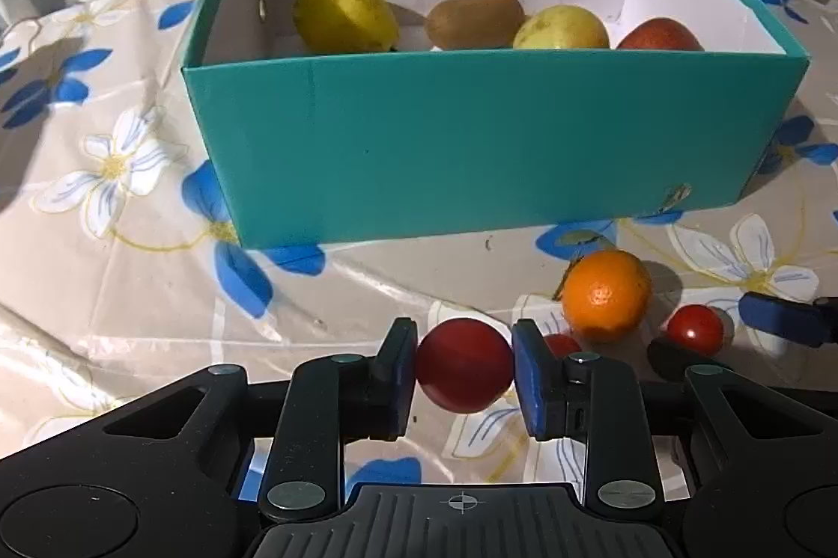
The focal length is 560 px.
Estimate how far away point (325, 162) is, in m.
0.232
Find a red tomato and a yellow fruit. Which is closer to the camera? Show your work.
Red tomato: at (464, 375), depth ≈ 12.8 cm
Yellow fruit: at (560, 28), depth ≈ 32.6 cm
Comparison: 12.8 < 32.6
Closer: red tomato
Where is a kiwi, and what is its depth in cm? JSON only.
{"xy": [475, 20], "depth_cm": 37.1}
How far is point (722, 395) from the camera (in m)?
0.084
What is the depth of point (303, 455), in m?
0.069
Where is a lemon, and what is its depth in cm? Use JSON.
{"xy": [342, 13], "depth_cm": 33.8}
